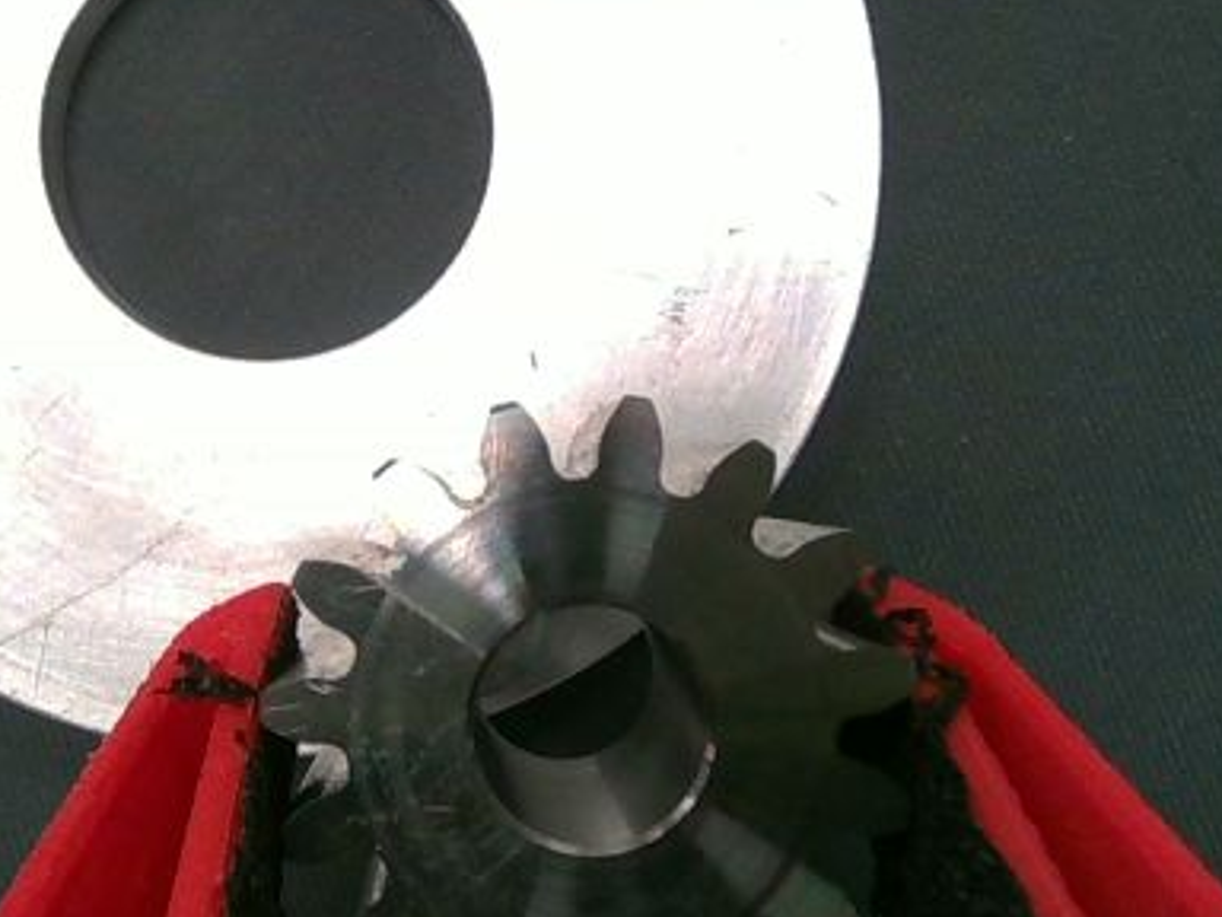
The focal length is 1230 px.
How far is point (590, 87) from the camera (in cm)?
14.1
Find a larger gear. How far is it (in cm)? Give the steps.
Pixel: (558, 762)
Edge pixels: (291, 821), (827, 620)
Apparent span = sqrt((827 - 291)**2 + (821 - 620)**2) = 572 px
Actual span ~ 3.7 cm
Distance from the camera = focal length * actual span / apparent span = 1230 * 3.7 / 572 = 8.0 cm
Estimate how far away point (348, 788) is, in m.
0.077
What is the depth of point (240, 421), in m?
0.139
